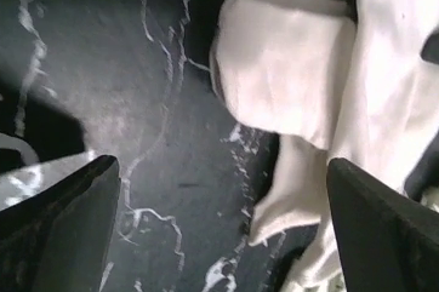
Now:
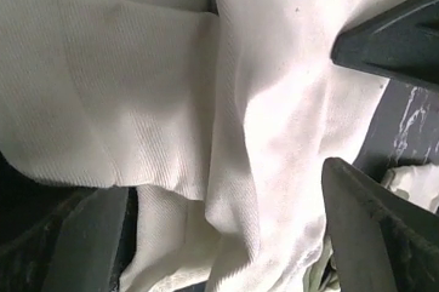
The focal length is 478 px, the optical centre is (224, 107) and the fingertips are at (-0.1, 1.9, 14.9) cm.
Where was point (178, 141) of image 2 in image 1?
[319, 106]
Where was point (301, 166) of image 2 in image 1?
[391, 138]
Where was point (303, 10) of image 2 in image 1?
[408, 17]
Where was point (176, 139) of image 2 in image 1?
[317, 105]
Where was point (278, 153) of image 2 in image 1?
[376, 125]
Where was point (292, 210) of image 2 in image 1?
[382, 172]
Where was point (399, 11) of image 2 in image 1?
out of view
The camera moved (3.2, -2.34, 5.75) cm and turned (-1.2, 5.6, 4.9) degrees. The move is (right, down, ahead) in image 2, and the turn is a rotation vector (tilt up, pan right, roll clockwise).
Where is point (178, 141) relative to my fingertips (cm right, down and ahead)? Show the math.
Same point in image 1: (319, 106)
Lens distortion: small
Corrected for the turn = (319, 106) rotated by (1.2, -5.6, -4.9) degrees = (270, 90)
Shift in x = 270 - 178 = 92 px
Pixels from centre = 270 - 224 = 46 px
Depth = (focal length * move right - pixels from centre * move ahead) / shift = (478 * 3.2 - 46 * 5.75) / 92 = (1529.6 - 264.5) / 92 = 1265.1 / 92 = 13.8 cm
Right of the camera = (x - centre x) * depth / focal length = (178 - 224) * 13.8 / 478 = -1.3 cm
Down from the camera = (y - centre y) * depth / focal length = (141 - 107) * 13.8 / 478 = 1.0 cm
From the fingertips = (right, down, depth) - fingertips = (-1.3, 1.0, 13.8) - (-0.1, 1.9, 14.9) = (-1.2, -0.9, -1.1) cm
Would closing now pinch that exact spot? maybe
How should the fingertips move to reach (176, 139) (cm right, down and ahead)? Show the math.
Same point in image 1: (317, 105)
Lens distortion: small
Corrected for the turn = (317, 105) rotated by (1.2, -5.6, -4.9) degrees = (268, 89)
Shift in x = 268 - 176 = 92 px
Pixels from centre = 268 - 224 = 44 px
Depth = (focal length * move right - pixels from centre * move ahead) / shift = (478 * 3.2 - 44 * 5.75) / 92 = (1529.6 - 253) / 92 = 1276.6 / 92 = 13.9 cm
Right of the camera = (x - centre x) * depth / focal length = (176 - 224) * 13.9 / 478 = -1.4 cm
Down from the camera = (y - centre y) * depth / focal length = (139 - 107) * 13.9 / 478 = 0.9 cm
From the fingertips = (right, down, depth) - fingertips = (-1.4, 0.9, 13.9) - (-0.1, 1.9, 14.9) = (-1.3, -1.0, -1.0) cm
Would closing now pinch that exact spot? maybe
